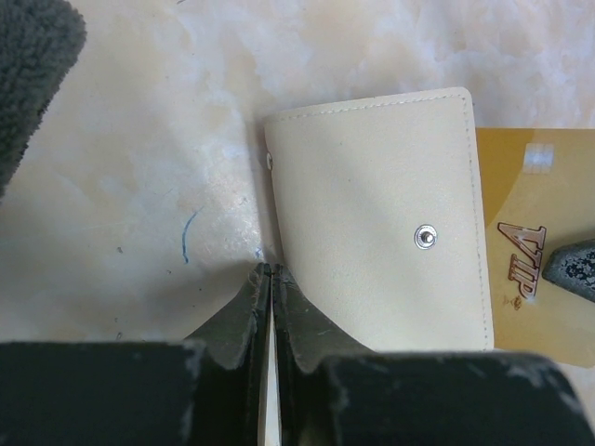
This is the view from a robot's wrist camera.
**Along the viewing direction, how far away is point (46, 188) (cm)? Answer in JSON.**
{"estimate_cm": 12.1}

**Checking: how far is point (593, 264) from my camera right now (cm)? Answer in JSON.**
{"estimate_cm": 14.0}

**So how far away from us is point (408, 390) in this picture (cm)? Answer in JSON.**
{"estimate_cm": 3.2}

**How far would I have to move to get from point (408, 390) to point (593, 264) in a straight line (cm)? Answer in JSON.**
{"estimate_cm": 14.0}

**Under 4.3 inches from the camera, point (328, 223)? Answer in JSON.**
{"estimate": false}

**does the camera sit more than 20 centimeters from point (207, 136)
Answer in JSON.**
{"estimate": false}

